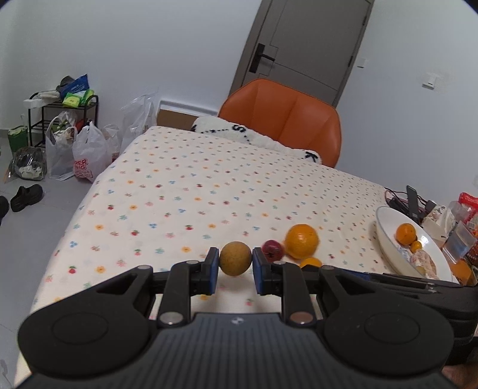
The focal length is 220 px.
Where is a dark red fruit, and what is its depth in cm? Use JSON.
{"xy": [272, 250], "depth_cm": 21.0}
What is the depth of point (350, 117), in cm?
146.7
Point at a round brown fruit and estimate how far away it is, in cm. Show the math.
Location: (236, 257)
Opposite edges: (235, 241), (235, 276)
Apparent span = 276 - 241 = 35 px
Actual span ~ 2.4 cm
Distance = focal length * actual span / apparent span = 220 * 2.4 / 35 = 15.1 cm
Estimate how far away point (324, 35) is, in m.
1.28
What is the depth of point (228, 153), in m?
0.42
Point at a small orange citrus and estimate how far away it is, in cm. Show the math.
Location: (301, 242)
Opposite edges: (293, 257), (309, 225)
Apparent span = sqrt((309 - 293)**2 + (257 - 225)**2) = 36 px
Actual span ~ 3.8 cm
Distance = focal length * actual span / apparent span = 220 * 3.8 / 36 = 23.2 cm
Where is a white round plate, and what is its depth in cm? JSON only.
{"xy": [389, 219], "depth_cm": 35.6}
